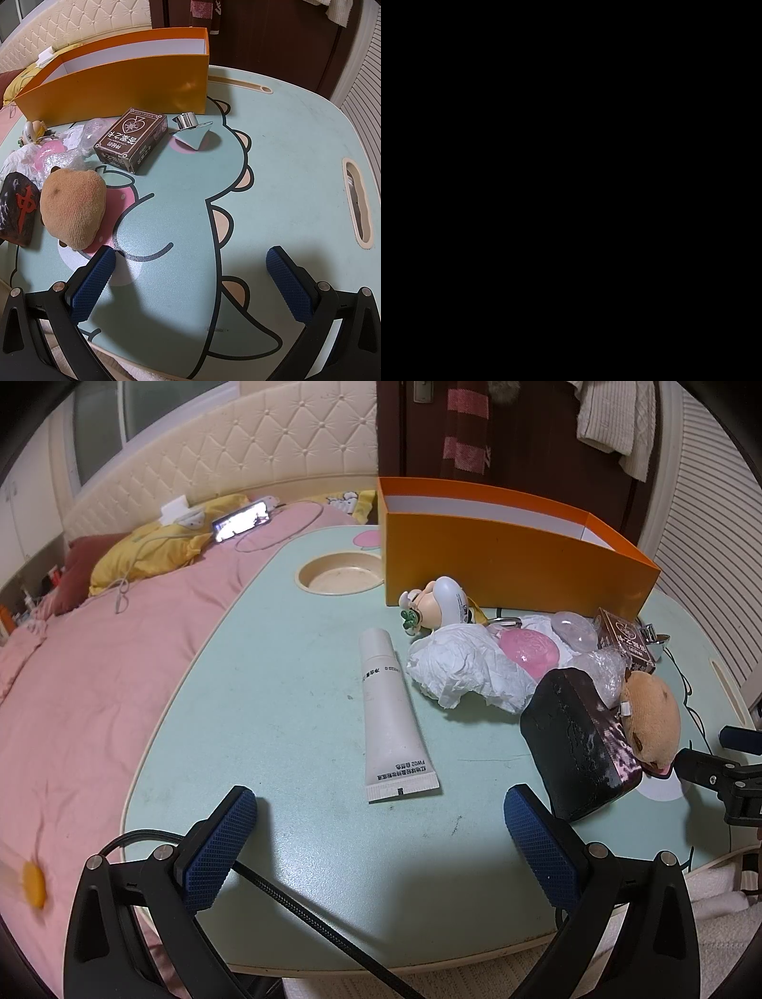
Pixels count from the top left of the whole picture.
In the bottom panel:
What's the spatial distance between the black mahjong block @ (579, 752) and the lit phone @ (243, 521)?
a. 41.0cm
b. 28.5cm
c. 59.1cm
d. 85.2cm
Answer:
d. 85.2cm
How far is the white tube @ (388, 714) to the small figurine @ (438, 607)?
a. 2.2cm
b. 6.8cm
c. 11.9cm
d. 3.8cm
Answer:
b. 6.8cm
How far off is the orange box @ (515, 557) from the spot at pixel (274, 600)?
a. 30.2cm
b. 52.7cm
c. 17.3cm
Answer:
c. 17.3cm
